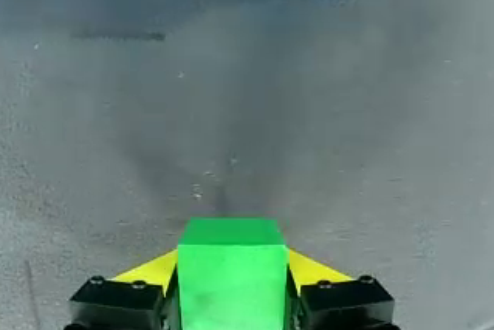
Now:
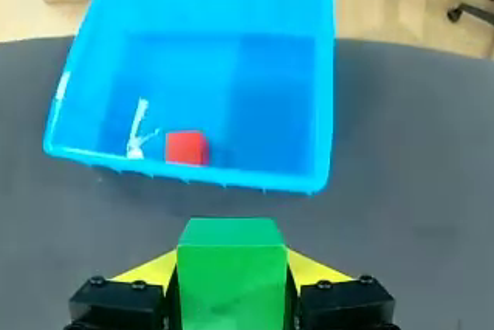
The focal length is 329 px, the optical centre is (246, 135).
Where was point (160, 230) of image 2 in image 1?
[43, 72]
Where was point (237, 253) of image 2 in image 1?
moved
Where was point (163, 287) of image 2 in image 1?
on the gripper
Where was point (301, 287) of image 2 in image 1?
on the gripper
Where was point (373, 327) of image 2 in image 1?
on the gripper
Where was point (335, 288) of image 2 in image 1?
on the gripper
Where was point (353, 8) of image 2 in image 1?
out of view
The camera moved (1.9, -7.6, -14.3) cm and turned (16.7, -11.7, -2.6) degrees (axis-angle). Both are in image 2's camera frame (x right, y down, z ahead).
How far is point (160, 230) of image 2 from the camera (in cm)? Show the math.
In image 1: (43, 72)
Lens distortion: too large to triangulate
Estimated depth ~ 27.2 cm
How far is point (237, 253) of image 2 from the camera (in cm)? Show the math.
In image 1: it moved, so can't triangulate
Estimated depth ~ 10.6 cm
